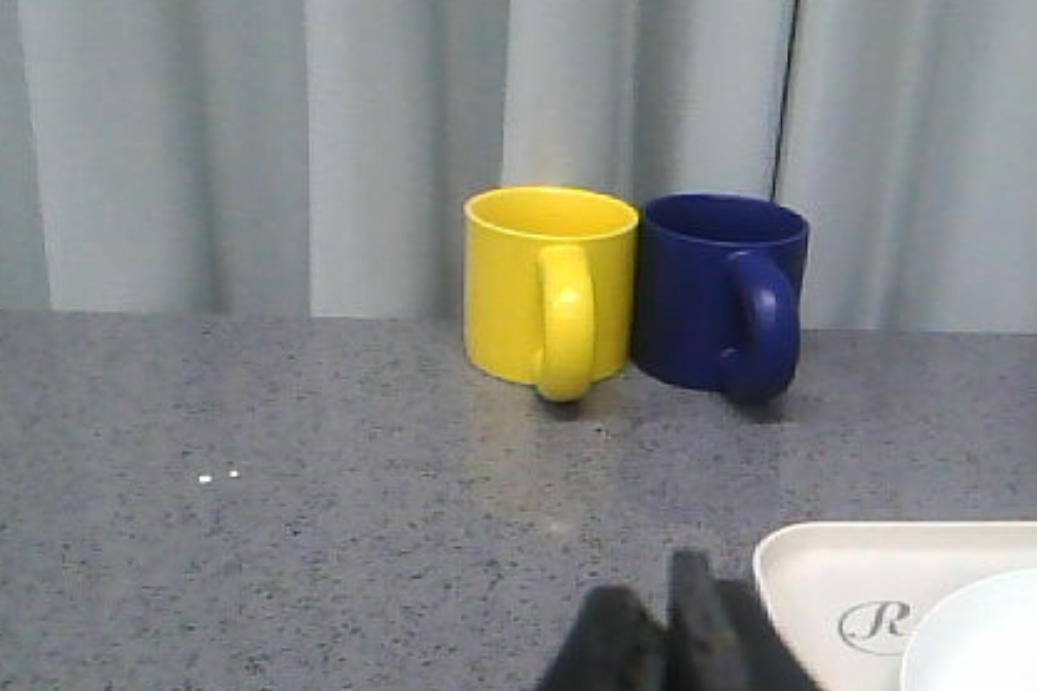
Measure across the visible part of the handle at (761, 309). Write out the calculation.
Real size ≈ 7.0 cm
Endpoints: (761, 255), (761, 400)
Apparent size = 400 - 255 = 145 px
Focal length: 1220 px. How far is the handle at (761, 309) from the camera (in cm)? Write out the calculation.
Depth = focal length × real size / apparent size = 1220 × 7.0 / 145 = 58.9 cm
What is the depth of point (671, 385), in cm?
63.4
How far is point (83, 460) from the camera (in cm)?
52.3
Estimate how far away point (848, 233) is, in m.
0.70
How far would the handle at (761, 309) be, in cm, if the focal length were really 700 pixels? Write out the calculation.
Depth = focal length × real size / apparent size = 700 × 7.0 / 145 = 33.8 cm
